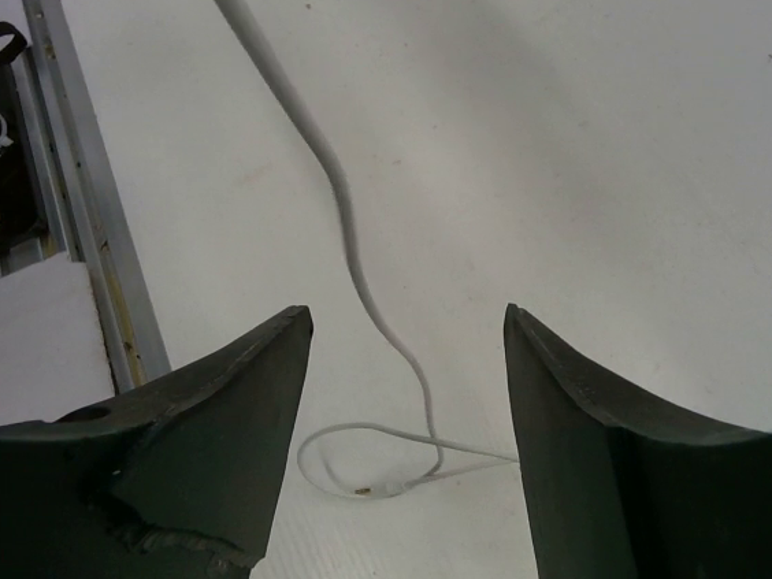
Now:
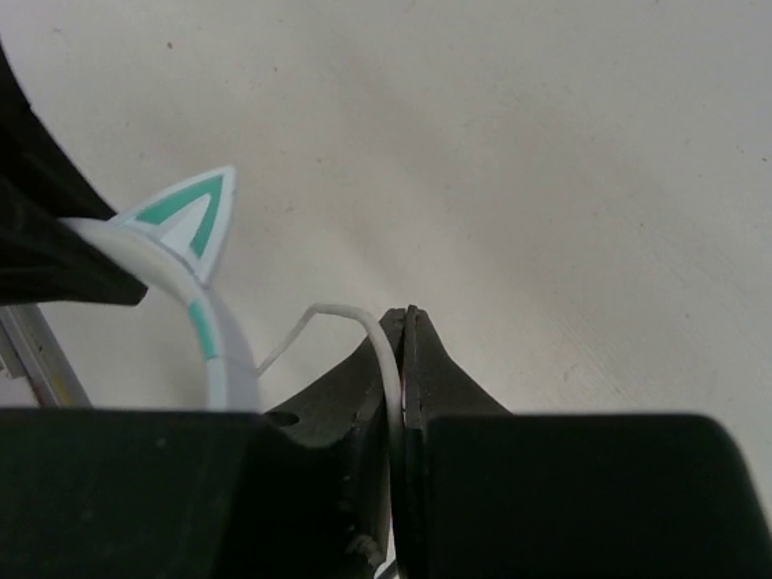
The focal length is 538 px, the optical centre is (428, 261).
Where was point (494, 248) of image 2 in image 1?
[596, 235]
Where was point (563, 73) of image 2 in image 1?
[677, 101]
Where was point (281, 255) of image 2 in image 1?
[381, 200]
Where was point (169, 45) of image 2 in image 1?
[307, 6]
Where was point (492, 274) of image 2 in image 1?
[591, 258]
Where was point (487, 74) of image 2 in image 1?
[606, 88]
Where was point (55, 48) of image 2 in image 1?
out of view
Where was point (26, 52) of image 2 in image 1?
out of view
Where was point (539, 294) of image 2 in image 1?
[637, 286]
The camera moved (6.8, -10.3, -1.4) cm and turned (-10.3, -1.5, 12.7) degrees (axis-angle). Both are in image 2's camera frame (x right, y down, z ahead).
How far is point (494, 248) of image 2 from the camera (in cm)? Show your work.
Same point in image 1: (596, 235)
Lens distortion: small
Without the rotation = (596, 235) rotated by (10.3, 1.5, -12.7) degrees = (596, 96)
Disparity in y = 96 - 248 = -152 px
Pixels from centre = 96 - 261 = -165 px
Depth = (focal length * move down - pixels from centre * move ahead) / disparity = (538 * (-10.3) - (-165) * (-1.4)) / (-152) = (-5541.4 - 231) / (-152) = -5772.4 / (-152) = 38.0 cm
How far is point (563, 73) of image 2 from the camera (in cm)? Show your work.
Same point in image 1: (677, 101)
Lens distortion: small
Without the rotation = (677, 101) rotated by (10.3, 1.5, -12.7) degrees = (659, -73)
Disparity in y = -73 - 73 = -146 px
Pixels from centre = -73 - 261 = -334 px
Depth = (focal length * move down - pixels from centre * move ahead) / disparity = (538 * (-10.3) - (-334) * (-1.4)) / (-146) = (-5541.4 - 467.6) / (-146) = -6009 / (-146) = 41.2 cm
